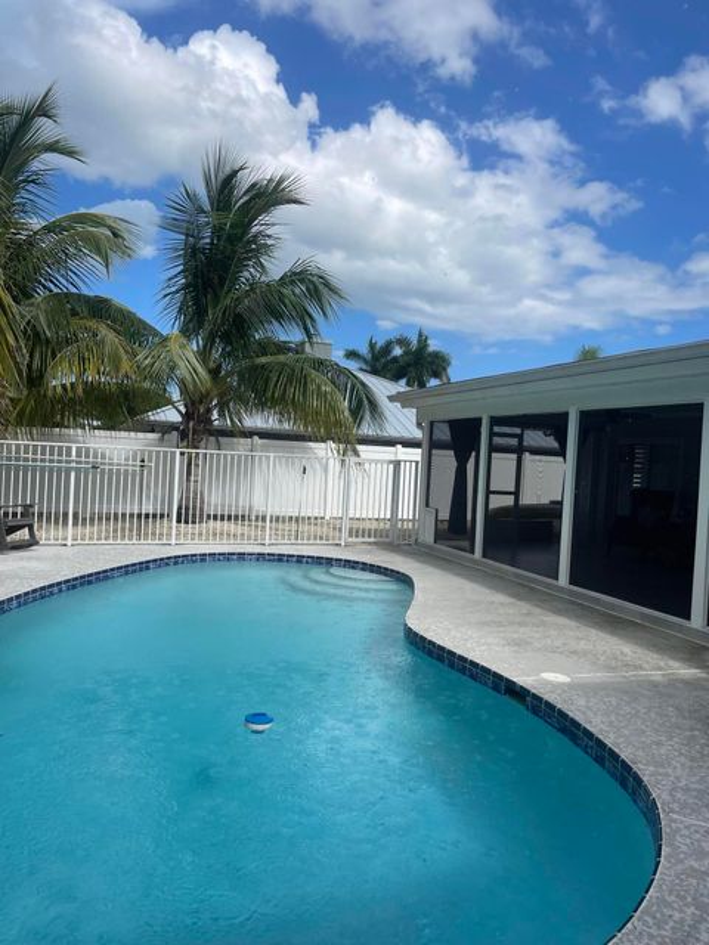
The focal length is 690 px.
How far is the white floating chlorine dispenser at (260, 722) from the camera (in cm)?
479.3
